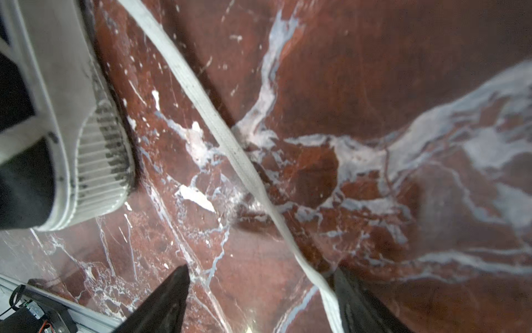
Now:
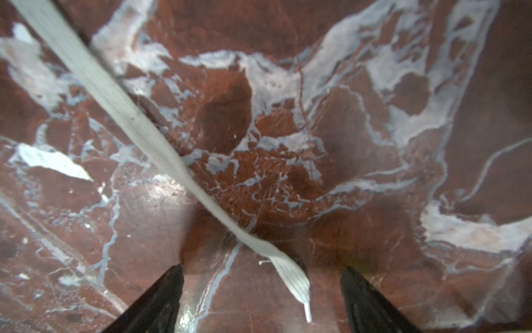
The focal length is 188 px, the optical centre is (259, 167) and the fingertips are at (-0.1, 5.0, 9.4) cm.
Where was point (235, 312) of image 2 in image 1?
out of view
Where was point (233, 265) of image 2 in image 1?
[309, 302]
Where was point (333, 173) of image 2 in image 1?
[422, 241]
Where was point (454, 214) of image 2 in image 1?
out of view
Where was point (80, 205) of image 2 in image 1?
[205, 227]
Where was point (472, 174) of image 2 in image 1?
out of view
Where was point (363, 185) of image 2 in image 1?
[462, 260]
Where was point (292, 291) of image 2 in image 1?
out of view
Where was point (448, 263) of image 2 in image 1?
out of view
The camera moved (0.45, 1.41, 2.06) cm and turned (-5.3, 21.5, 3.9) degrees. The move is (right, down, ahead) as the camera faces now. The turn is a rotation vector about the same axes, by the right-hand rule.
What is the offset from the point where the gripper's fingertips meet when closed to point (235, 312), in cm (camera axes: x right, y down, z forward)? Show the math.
Same point in image 1: out of view, so can't triangulate
Estimated depth ≈ 11.4 cm
Right of the camera ≈ -1.4 cm
Down from the camera ≈ 8.2 cm
Offset = (right, down, depth) − fingertips = (-1.4, 8.2, 11.4) − (-0.1, 5.0, 9.4) = (-1.3, 3.2, 2.0) cm
If I closed now, would that point be between the fingertips? no
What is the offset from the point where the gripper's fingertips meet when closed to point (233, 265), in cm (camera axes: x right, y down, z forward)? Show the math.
Same point in image 1: (309, 302)
Lens distortion: small
With the camera's turn undone = (309, 302) rotated by (5.3, -21.5, -3.9) degrees = (244, 272)
Disparity in x = 244 − 233 = 11 px
Pixels from centre = 244 − 259 = -15 px
Depth = (focal length × move right − pixels from centre × move ahead) ÷ disparity = (188 × 0.45 − (-15) × 2.06) ÷ 11 = (84.6 − (-30.9)) ÷ 11 = 115.5 ÷ 11 = 10.5 cm
Right of the camera ≈ -1.5 cm
Down from the camera ≈ 5.1 cm
Offset = (right, down, depth) − fingertips = (-1.5, 5.1, 10.5) − (-0.1, 5.0, 9.4) = (-1.4, 0.1, 1.1) cm
If I closed now, would that point be between the fingertips? maybe
